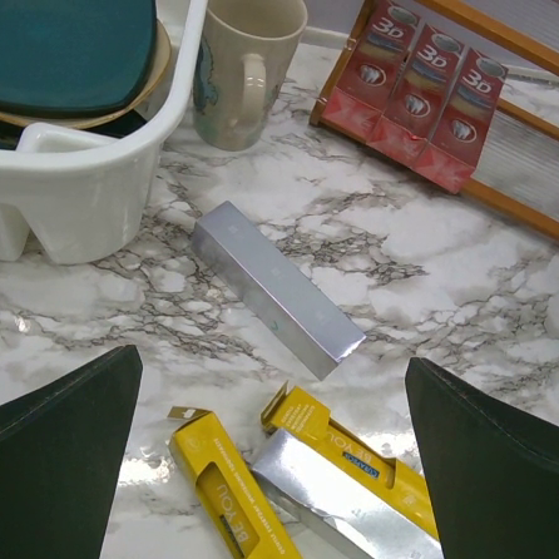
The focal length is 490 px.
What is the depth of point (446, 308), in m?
0.492
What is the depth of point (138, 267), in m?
0.425
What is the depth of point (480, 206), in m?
0.568
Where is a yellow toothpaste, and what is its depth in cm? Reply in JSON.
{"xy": [295, 412], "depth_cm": 37.0}
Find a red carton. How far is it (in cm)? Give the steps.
Pixel: (449, 159)
Edges: (443, 112), (486, 132)
Apparent span = sqrt((486 - 443)**2 + (132 - 112)**2) = 47 px
Actual span ~ 5.2 cm
Distance from the camera = focal length * actual span / apparent span = 490 * 5.2 / 47 = 54.2 cm
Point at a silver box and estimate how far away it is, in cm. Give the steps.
Pixel: (303, 318)
Edges: (201, 216), (342, 357)
Apparent span = sqrt((342 - 201)**2 + (357 - 216)**2) = 199 px
Actual span ~ 16.5 cm
Distance from the camera = focal length * actual span / apparent span = 490 * 16.5 / 199 = 40.6 cm
